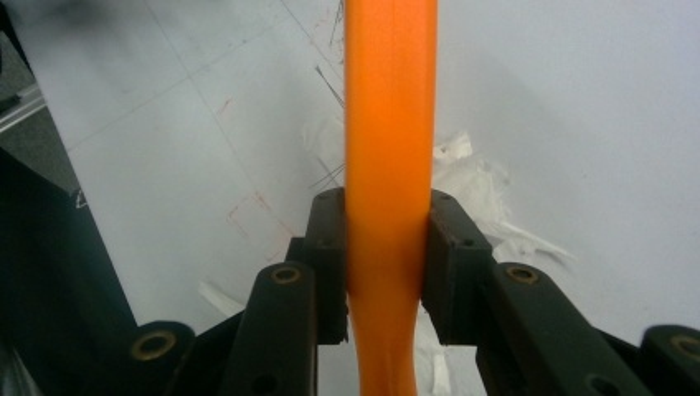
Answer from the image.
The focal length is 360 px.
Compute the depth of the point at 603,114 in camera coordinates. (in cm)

22.9

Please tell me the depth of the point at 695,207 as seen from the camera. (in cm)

20.9

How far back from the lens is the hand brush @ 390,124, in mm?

85

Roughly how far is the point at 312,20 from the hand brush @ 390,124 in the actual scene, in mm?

225

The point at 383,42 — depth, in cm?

8.1

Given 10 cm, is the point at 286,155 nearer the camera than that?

no

